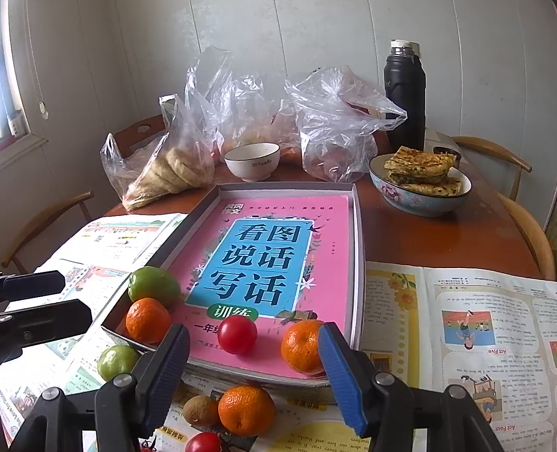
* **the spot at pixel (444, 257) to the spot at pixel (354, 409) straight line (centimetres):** 28.9
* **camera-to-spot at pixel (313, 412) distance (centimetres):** 15.6
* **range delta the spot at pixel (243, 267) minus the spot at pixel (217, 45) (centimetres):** -71.3
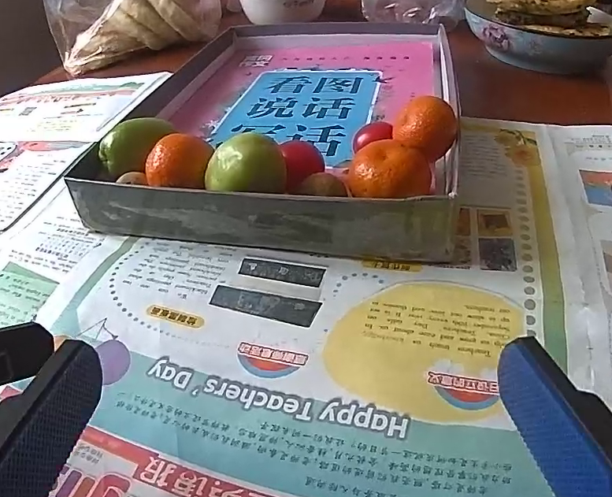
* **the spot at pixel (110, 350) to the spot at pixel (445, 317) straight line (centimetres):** 15.7
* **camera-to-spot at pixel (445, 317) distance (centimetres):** 21.5
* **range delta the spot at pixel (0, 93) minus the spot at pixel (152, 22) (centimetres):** 54.2
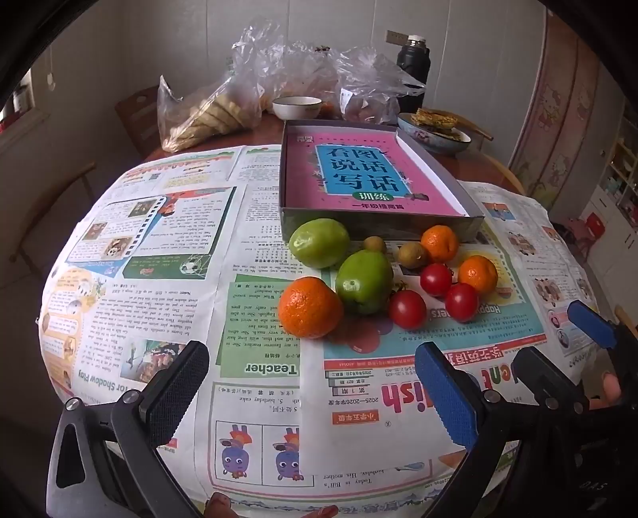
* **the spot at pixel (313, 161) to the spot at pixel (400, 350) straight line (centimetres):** 28.6
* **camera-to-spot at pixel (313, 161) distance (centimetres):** 33.7
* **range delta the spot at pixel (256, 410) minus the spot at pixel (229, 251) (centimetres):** -9.0
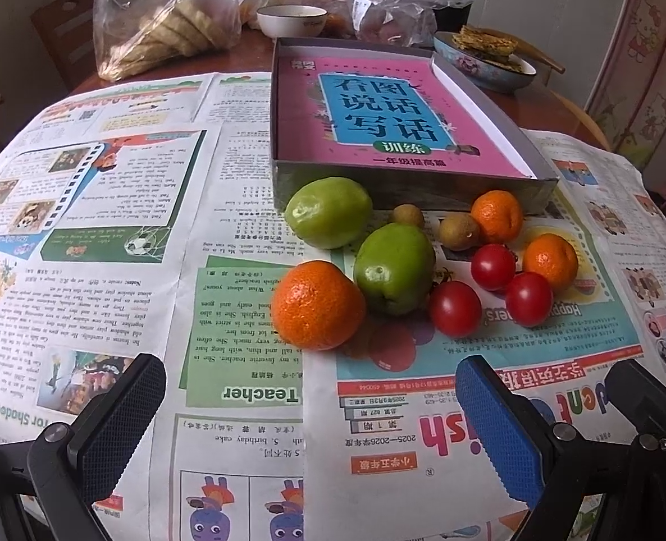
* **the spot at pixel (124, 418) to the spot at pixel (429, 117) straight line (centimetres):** 35.2
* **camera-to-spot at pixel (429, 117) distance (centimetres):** 32.1
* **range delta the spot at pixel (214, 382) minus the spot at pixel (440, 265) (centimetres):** -6.1
